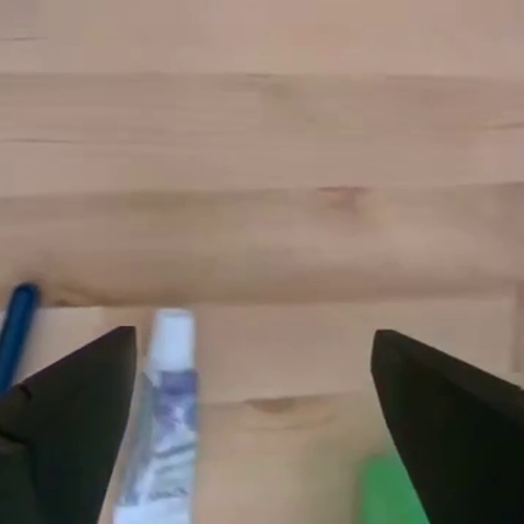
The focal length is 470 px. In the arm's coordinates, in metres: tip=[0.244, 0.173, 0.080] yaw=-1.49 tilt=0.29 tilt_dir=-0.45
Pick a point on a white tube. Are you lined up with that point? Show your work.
White tube: pixel (160, 415)
Going straight down, the gripper lands at: (212, 287)
Offset right in the image ~ -0.023 m
Offset up in the image ~ -0.046 m
Image right, in the arm's axes = (cos(yaw), sin(yaw)) = (cos(-1.49), sin(-1.49)) = (0.081, -0.997)
Image up, in the arm's axes = (-sin(yaw), cos(yaw)) = (0.997, 0.081)
Move = offset right * image right + offset up * image up = -0.023 * (0.081, -0.997) + (-0.046) * (0.997, 0.081) = (-0.048, 0.019) m
Goal = tip + move = (0.244, 0.173) + (-0.048, 0.019) = (0.196, 0.192) m
Distance to move = sqrt((-0.048)**2 + 0.019**2) = 0.052 m
Lined up (within 0.02 m)? 0.052 >= 0.02, so no
